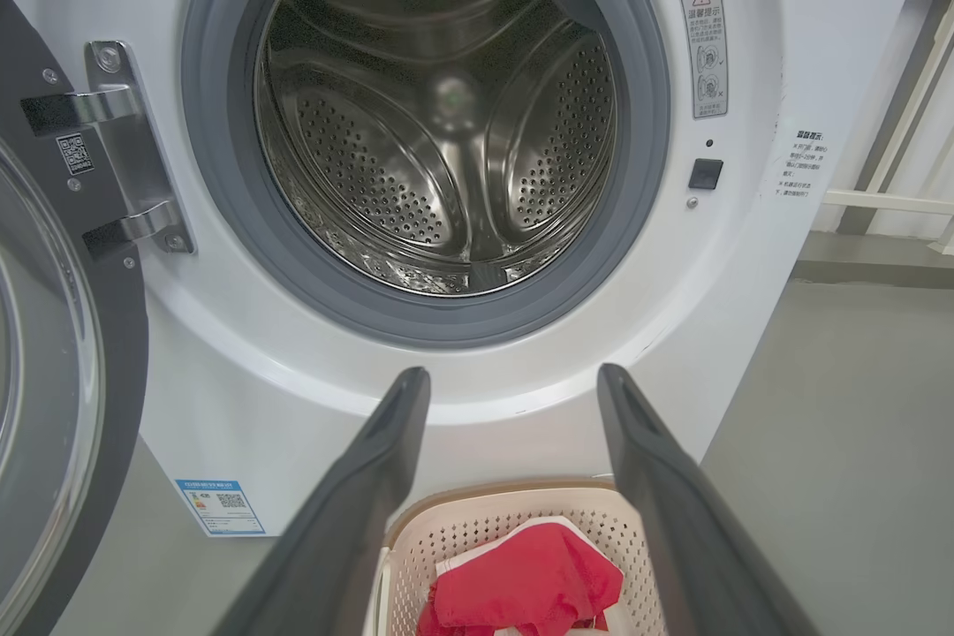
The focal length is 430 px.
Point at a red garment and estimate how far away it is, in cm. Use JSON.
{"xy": [537, 586], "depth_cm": 38.6}
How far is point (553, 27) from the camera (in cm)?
49.4
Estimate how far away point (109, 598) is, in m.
0.47
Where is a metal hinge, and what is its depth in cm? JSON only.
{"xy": [109, 109], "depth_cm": 25.2}
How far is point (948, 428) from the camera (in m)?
0.76
